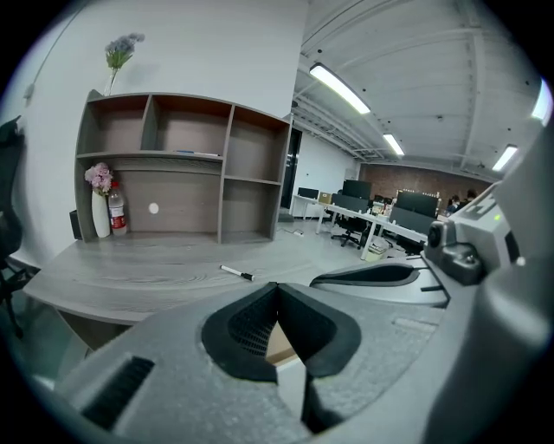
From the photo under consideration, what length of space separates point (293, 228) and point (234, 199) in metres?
2.536

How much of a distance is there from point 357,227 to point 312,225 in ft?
4.162

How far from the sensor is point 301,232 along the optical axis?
281.8 cm

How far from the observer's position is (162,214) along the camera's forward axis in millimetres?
471

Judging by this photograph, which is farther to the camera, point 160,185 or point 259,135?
point 259,135

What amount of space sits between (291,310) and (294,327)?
1.2 centimetres

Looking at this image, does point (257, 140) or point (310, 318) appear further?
point (257, 140)

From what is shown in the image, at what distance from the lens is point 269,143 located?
0.598m

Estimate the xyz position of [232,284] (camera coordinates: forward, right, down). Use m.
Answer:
(0.316, -0.121, 0.171)

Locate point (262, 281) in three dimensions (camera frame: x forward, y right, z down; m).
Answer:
(0.348, -0.043, 0.174)

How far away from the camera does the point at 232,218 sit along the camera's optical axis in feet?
2.071

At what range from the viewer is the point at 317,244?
235.1cm

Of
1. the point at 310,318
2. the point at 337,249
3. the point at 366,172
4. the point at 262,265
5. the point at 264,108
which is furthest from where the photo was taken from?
the point at 366,172

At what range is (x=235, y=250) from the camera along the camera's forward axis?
48.7 centimetres

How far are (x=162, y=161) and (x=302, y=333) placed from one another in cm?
65.6

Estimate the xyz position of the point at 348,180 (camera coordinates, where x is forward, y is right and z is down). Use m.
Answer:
(2.365, 1.408, -0.781)

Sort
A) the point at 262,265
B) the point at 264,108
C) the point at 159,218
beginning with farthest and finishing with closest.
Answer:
the point at 264,108 > the point at 159,218 > the point at 262,265

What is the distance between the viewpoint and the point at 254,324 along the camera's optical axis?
7.1 cm

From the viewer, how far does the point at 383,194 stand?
13.043ft

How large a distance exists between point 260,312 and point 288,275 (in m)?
0.335

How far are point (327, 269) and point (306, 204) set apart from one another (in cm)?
255.1

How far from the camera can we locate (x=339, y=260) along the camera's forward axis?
72.98 inches

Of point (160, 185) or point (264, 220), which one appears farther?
point (264, 220)
